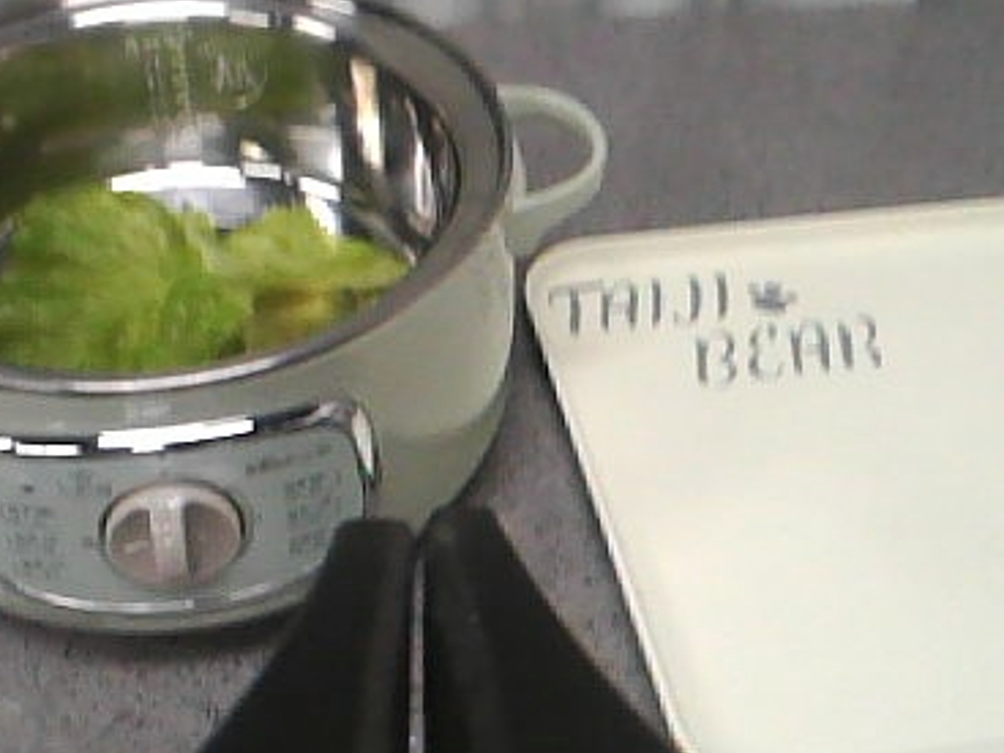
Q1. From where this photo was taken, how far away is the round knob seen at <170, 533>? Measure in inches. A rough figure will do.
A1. I'd say 15 in.

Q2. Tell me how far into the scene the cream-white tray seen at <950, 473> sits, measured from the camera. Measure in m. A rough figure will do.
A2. It's about 0.51 m away.

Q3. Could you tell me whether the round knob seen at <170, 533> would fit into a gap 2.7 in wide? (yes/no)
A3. Yes

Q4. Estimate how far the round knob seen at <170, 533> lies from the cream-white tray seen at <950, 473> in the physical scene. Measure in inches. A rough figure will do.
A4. Straight line: 12 in.

